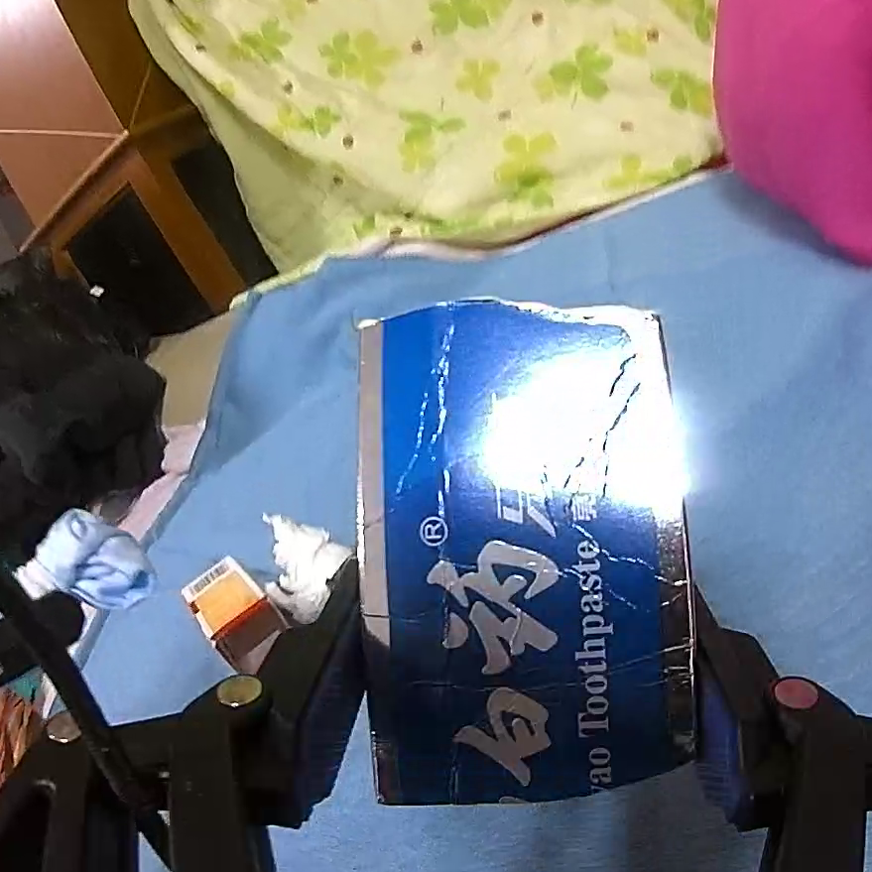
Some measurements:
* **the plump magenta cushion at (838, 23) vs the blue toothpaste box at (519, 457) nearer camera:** blue toothpaste box
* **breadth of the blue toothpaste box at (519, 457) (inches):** 2
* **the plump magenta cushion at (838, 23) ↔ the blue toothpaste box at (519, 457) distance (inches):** 15
